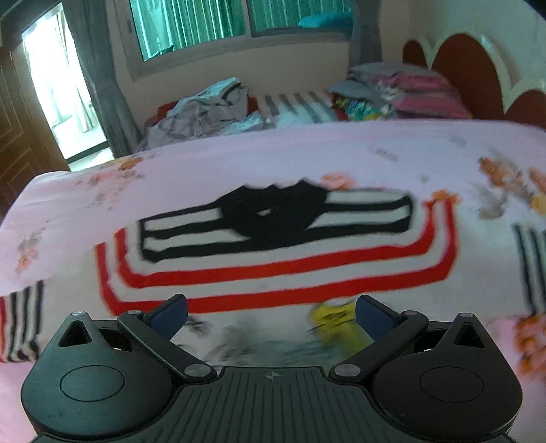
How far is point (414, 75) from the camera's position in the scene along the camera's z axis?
0.869 m

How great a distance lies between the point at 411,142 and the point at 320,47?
59.42 inches

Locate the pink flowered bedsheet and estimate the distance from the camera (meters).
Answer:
(239, 164), 0.431 meters

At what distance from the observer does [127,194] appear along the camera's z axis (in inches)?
16.26

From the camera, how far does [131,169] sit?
0.471 m

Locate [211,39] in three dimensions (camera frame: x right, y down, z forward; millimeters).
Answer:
(-461, -1437, 1406)

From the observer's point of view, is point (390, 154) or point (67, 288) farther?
point (390, 154)

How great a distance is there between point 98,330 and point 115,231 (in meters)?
0.334

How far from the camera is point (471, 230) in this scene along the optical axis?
28.1 centimetres

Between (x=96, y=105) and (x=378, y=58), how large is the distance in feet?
6.978

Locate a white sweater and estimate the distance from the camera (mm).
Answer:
[273, 259], 287 mm

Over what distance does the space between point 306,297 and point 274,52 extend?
1769mm

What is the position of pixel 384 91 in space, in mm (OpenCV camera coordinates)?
(481, -634, 913)

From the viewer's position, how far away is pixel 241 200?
35.4 cm

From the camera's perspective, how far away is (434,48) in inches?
41.17

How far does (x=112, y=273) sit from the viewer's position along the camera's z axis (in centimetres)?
28.6

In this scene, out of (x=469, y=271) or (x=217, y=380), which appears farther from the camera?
(x=469, y=271)

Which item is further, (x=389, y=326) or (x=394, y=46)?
(x=394, y=46)

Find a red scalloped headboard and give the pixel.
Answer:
(468, 68)

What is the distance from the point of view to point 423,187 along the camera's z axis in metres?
0.350
